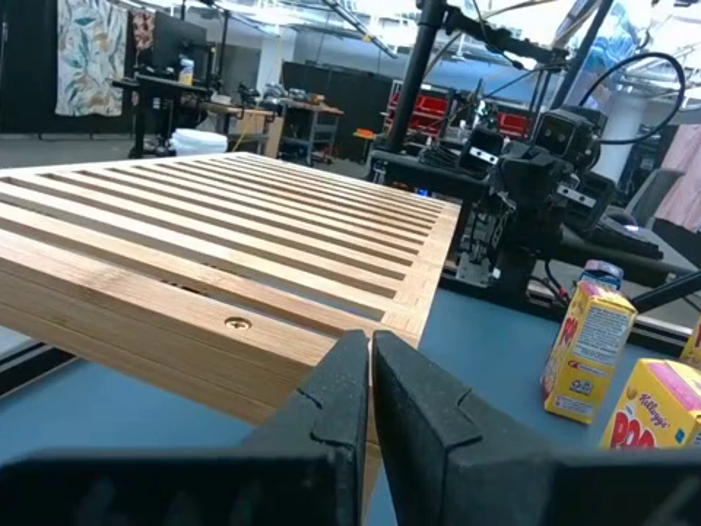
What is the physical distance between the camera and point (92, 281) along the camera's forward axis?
6.05 inches

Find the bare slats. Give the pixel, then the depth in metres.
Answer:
[192, 212], 0.256 metres

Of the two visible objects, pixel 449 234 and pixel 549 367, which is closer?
pixel 449 234

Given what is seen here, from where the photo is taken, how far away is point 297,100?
19.373ft

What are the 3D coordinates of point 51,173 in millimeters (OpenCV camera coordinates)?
(-181, -54, 275)

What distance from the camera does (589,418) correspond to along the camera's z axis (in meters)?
0.46

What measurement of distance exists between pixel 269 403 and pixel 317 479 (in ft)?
0.37

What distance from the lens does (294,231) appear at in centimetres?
26.8

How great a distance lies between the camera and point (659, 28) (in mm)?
4901

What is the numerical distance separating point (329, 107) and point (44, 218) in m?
6.21

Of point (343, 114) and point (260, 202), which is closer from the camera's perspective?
point (260, 202)

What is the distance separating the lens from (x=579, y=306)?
1.549 ft

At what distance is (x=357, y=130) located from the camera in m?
6.34

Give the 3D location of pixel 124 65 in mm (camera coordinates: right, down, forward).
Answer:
(-2757, -2415, 5616)

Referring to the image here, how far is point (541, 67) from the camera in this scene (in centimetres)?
124.3

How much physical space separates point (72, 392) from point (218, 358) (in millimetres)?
275

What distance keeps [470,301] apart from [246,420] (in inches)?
24.39

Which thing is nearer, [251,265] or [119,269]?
[119,269]
